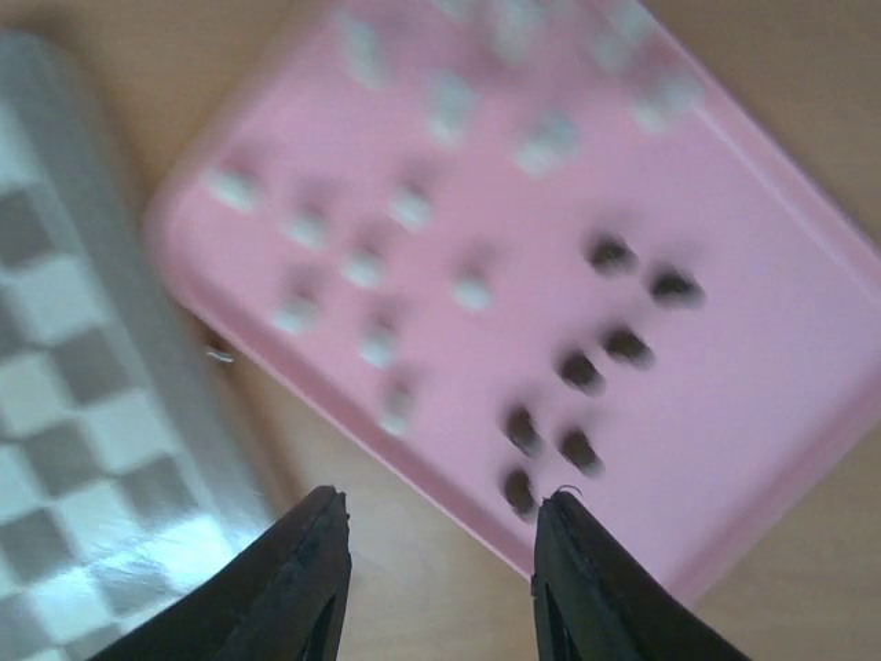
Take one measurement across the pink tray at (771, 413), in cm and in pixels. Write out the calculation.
True span ≈ 32.8 cm
Edges: (285, 54), (818, 477)
Span in pixels = sqrt((818 - 285)^2 + (477 - 54)^2) = 680 px
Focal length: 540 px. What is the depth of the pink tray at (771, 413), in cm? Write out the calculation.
Distance = focal length * true span / span in pixels = 540 * 32.8 / 680 = 26.0 cm
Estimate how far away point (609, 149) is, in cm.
24.3
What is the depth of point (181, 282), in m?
0.228
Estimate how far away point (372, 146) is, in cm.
23.7
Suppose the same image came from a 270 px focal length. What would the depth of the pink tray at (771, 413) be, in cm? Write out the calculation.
Distance = focal length * true span / span in pixels = 270 * 32.8 / 680 = 13.0 cm
